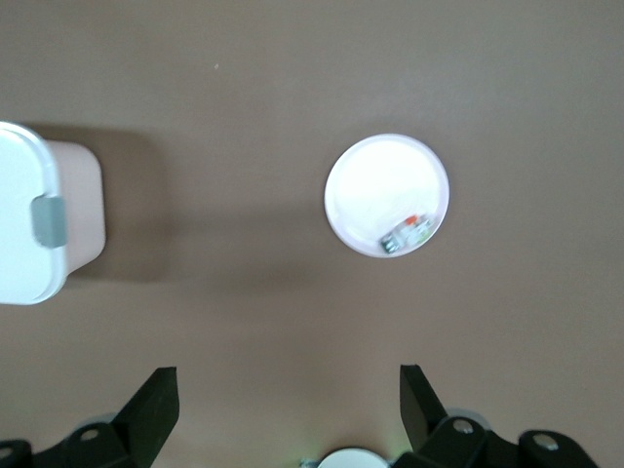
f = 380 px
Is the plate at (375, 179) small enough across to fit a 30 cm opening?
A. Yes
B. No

A

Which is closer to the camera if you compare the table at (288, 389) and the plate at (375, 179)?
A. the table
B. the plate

B

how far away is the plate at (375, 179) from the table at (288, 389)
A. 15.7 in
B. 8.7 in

A

